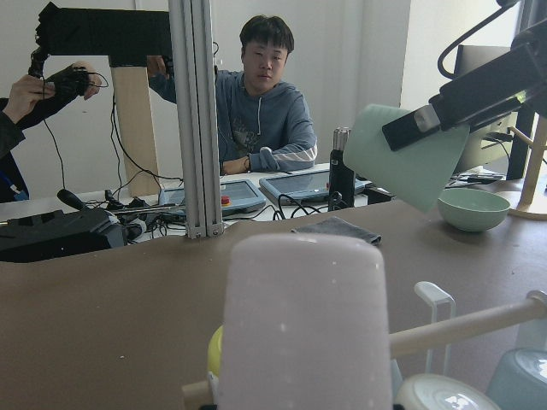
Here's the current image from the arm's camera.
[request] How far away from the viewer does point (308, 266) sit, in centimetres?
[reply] Close to 10.8 centimetres.
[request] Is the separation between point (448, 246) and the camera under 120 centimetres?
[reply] Yes
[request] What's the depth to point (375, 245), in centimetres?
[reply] 71.9 centimetres.
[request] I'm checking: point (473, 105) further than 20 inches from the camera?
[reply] No
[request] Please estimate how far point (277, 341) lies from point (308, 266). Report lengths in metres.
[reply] About 0.021 metres.
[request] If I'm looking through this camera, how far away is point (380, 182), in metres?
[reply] It's 0.400 metres away.
